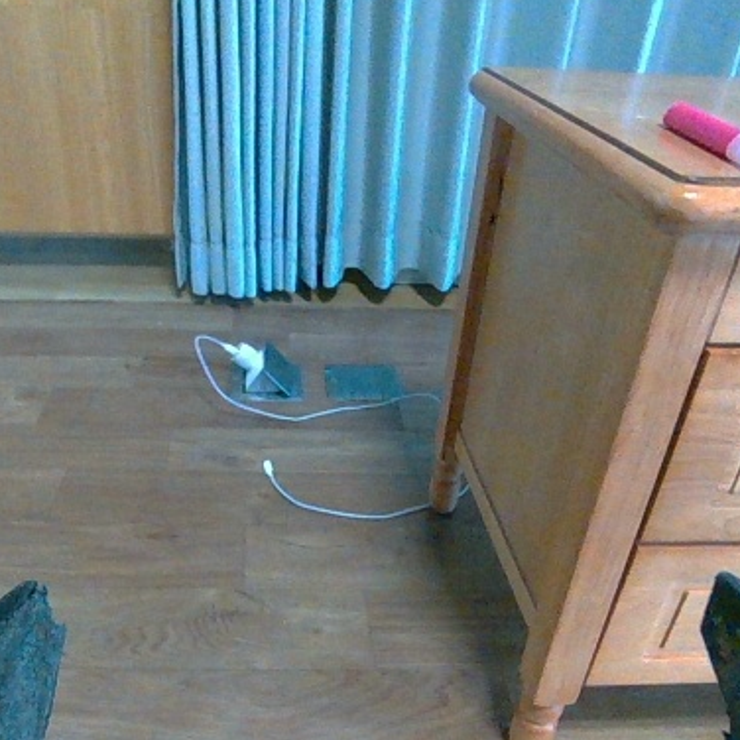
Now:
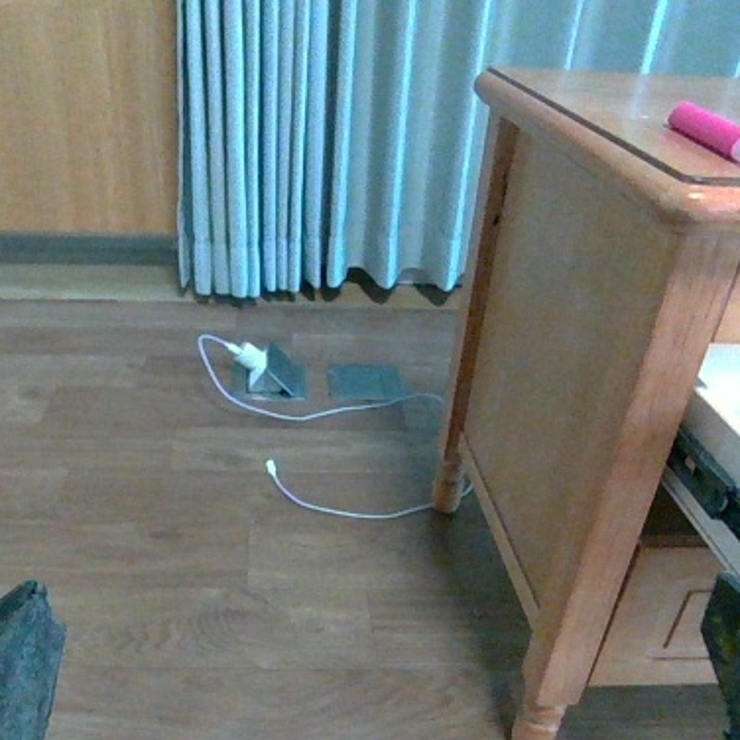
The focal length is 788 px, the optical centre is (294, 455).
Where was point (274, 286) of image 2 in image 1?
[270, 286]
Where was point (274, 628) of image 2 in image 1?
[271, 629]
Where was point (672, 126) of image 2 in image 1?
[667, 126]
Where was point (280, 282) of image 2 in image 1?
[276, 282]
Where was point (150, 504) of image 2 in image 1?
[147, 505]
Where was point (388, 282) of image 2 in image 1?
[385, 282]
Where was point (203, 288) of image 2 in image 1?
[200, 288]
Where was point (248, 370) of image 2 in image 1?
[245, 371]
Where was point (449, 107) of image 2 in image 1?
[445, 107]
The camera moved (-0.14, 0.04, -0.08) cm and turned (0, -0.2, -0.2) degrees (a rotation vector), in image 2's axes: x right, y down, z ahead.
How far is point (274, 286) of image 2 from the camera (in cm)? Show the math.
Same point in image 1: (270, 286)
Lens distortion: small
With the camera's turn undone = (270, 286) rotated by (0, 0.2, 0.2) degrees = (273, 286)
Shift in x = 273 - 274 = -1 px, too small to triangulate
Depth ≈ 147.4 cm
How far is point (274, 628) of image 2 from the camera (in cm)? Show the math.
Same point in image 1: (271, 629)
Lens distortion: small
With the camera's turn undone = (271, 629) rotated by (0, 0.2, 0.2) degrees = (273, 629)
Shift in x = 273 - 274 = -1 px, too small to triangulate
Depth ≈ 81.7 cm
